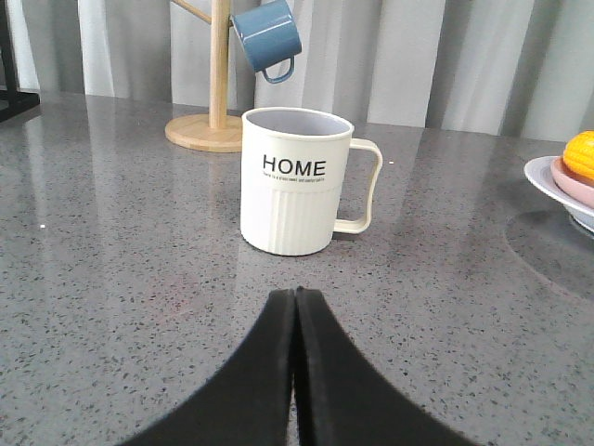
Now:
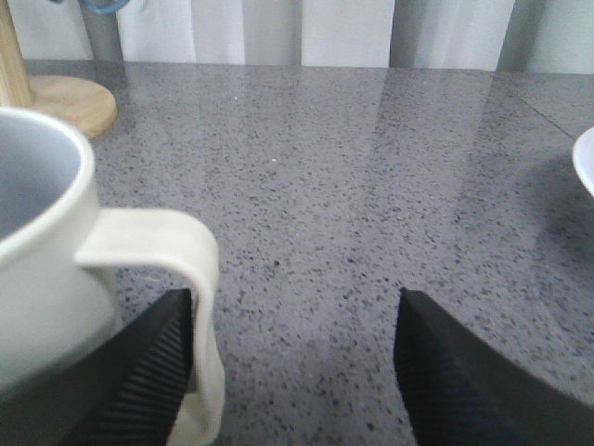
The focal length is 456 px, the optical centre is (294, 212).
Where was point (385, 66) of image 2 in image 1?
[423, 126]
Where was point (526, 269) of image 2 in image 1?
[496, 215]
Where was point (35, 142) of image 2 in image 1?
[319, 121]
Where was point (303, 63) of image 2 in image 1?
[368, 121]
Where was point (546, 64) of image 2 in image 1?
[532, 133]
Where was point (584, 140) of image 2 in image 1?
[533, 163]
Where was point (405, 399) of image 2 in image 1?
on the gripper
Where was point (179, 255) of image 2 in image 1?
[376, 150]
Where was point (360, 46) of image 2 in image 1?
[407, 113]
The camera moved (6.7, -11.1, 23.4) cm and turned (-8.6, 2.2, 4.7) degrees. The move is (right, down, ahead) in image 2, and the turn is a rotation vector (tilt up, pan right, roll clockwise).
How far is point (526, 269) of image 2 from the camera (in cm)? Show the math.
Same point in image 1: (496, 215)
Lens distortion: small
Corrected for the turn = (496, 215) rotated by (8.6, -2.2, -4.7) degrees = (475, 131)
Shift in y = 131 - 269 = -138 px
Pixels from centre = 131 - 212 = -81 px
Depth = (focal length * move down - pixels from centre * move ahead) / shift = (456 * (-11.1) - (-81) * 23.4) / (-138) = (-5061.6 - (-1895.4)) / (-138) = -3166.2 / (-138) = 22.9 cm
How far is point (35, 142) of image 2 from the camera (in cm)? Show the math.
Same point in image 1: (319, 121)
Lens distortion: small
Corrected for the turn = (319, 121) rotated by (8.6, -2.2, -4.7) degrees = (291, 46)
Shift in x = 291 - 35 = 256 px
Pixels from centre = 291 - 294 = -3 px
Depth = (focal length * move right - pixels from centre * move ahead) / shift = (456 * 6.7 - (-3) * 23.4) / 256 = (3055.2 - (-70.2)) / 256 = 3125.4 / 256 = 12.2 cm
